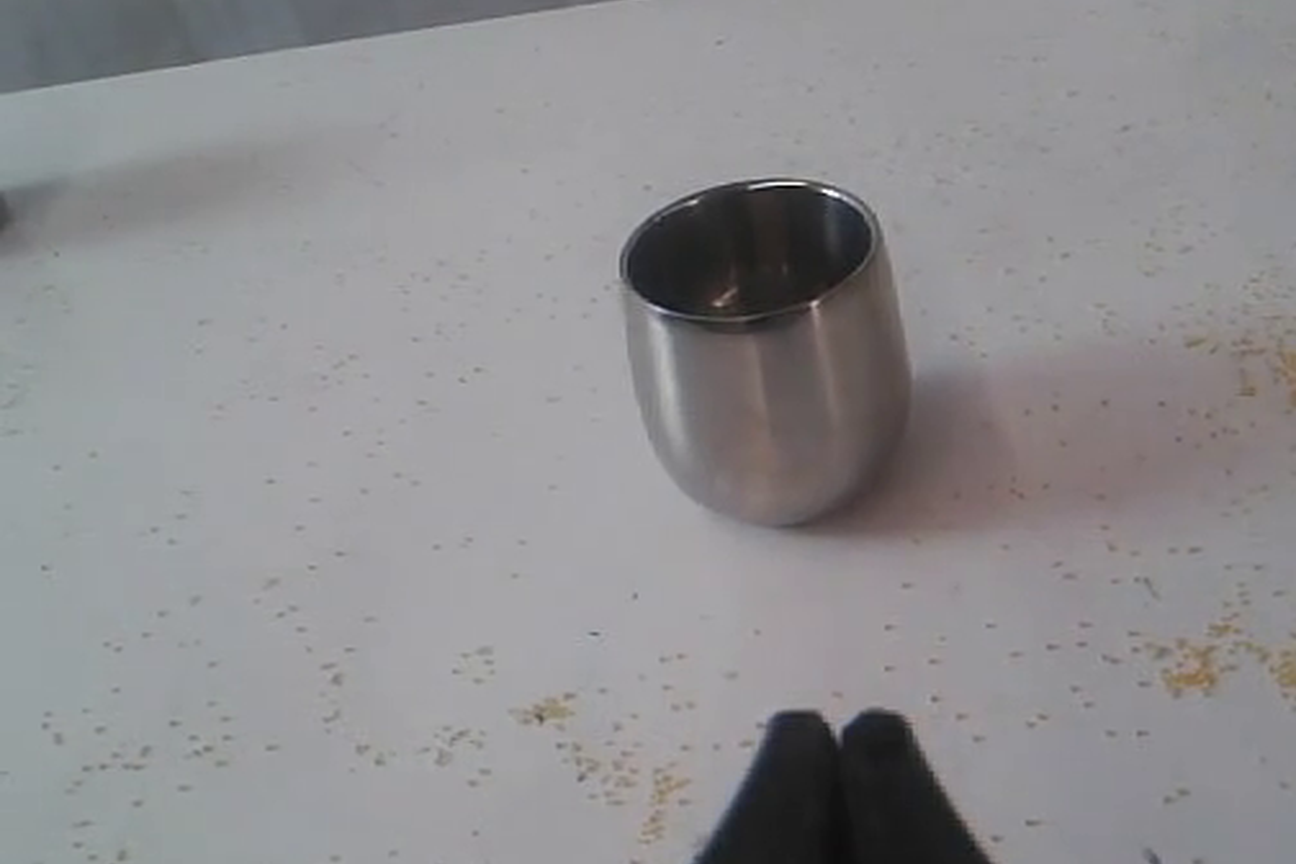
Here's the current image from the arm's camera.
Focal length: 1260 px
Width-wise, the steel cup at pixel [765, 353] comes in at 72mm.
